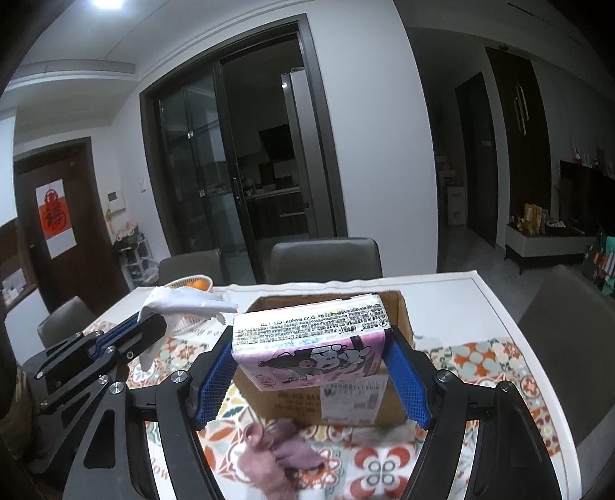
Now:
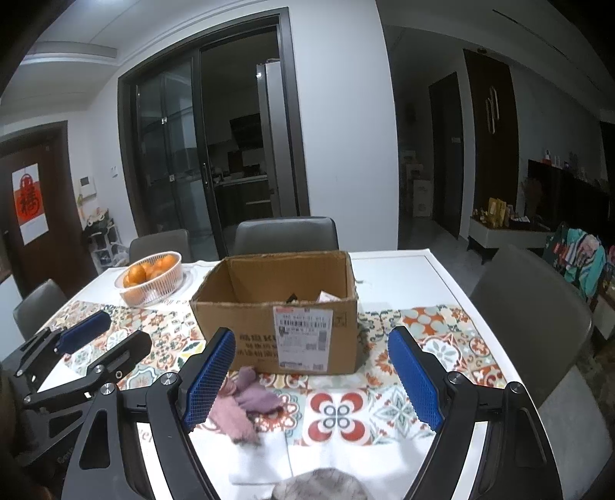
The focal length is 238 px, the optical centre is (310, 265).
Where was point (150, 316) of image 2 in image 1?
[179, 347]
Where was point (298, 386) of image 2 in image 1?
[342, 439]
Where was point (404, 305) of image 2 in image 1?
[454, 340]
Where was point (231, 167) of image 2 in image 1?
[263, 179]
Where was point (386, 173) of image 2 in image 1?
[424, 183]
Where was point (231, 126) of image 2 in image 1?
[261, 137]
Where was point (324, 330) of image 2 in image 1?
[376, 392]
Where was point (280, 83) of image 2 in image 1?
[307, 92]
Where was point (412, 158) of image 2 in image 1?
[444, 164]
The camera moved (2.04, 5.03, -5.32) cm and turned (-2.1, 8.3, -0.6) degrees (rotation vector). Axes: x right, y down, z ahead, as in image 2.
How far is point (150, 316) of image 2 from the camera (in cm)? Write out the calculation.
In image 1: (179, 347)
Lens distortion: too large to triangulate
Estimated depth ≈ 52.5 cm
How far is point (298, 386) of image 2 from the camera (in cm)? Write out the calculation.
In image 1: (342, 439)
Lens distortion: too large to triangulate
Estimated depth ≈ 33.6 cm
